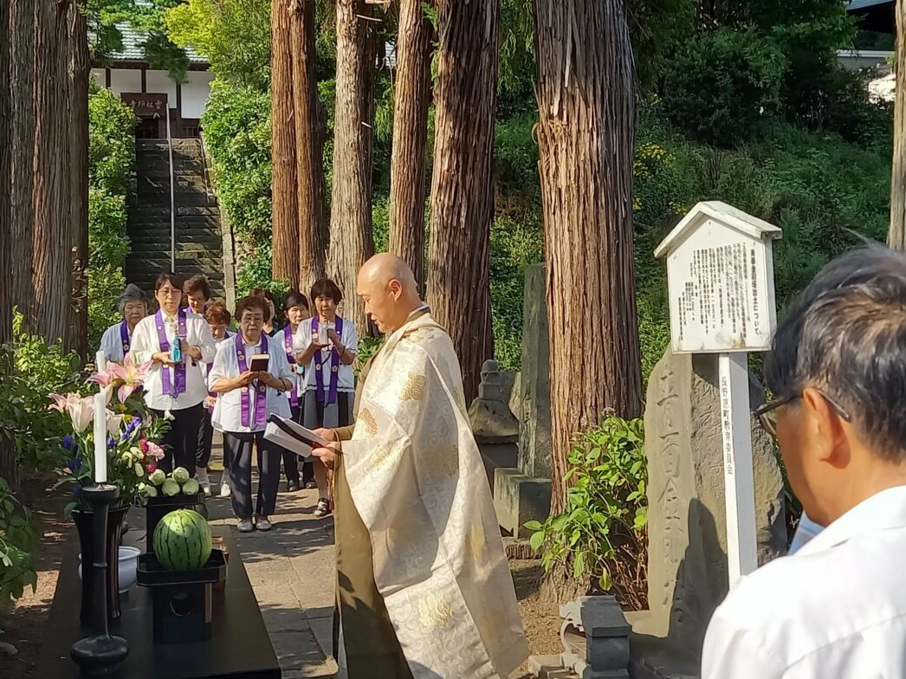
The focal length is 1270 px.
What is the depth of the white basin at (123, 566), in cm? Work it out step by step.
Edge pixels: (77, 568), (137, 568)
True span ≈ 22.3 cm
Apparent span = 137 - 77 = 60 px
Distance from the camera = focal length × true span / apparent span = 1270 × 22.3 / 60 = 472.0 cm
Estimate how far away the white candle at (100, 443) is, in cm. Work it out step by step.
Edge pixels: (100, 391), (100, 484)
True span ≈ 29.3 cm
Apparent span = 484 - 391 = 93 px
Distance from the camera = focal length × true span / apparent span = 1270 × 29.3 / 93 = 400.1 cm
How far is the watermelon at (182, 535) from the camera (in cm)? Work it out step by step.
Edge pixels: (181, 508), (181, 571)
True span ≈ 21.2 cm
Apparent span = 571 - 508 = 63 px
Distance from the camera = focal length × true span / apparent span = 1270 × 21.2 / 63 = 427.4 cm
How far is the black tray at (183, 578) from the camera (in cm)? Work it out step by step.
Edge pixels: (137, 571), (226, 566)
True span ≈ 29.8 cm
Apparent span = √((226 - 137)² + (571 - 566)²) = 89 px
Distance from the camera = focal length × true span / apparent span = 1270 × 29.8 / 89 = 425.2 cm
